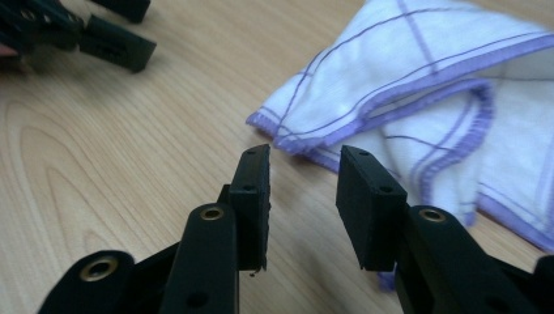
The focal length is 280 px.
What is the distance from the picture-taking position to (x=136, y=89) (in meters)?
0.187

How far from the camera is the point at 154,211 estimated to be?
0.141 metres

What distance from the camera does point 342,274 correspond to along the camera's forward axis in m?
0.126

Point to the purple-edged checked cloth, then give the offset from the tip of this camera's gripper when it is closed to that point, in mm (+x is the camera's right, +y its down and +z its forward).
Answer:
[418,98], offset (62, -38, 28)

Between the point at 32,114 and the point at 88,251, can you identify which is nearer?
the point at 88,251

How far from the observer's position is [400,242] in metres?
0.074

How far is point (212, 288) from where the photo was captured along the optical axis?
49mm

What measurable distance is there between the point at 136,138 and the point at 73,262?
0.232ft

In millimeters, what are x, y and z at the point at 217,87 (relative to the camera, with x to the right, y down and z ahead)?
(-39, -48, 191)

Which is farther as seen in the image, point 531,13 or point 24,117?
point 531,13

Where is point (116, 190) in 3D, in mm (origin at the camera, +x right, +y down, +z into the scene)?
(-82, 17, 146)

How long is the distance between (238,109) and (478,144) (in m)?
0.129

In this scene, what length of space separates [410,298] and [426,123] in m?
0.096

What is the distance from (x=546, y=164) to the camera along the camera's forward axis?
156mm

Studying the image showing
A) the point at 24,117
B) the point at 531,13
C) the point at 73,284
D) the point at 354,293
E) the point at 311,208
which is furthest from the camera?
the point at 531,13

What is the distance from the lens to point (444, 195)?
12.8 centimetres

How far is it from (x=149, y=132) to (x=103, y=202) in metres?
0.047

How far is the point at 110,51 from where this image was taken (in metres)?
0.175
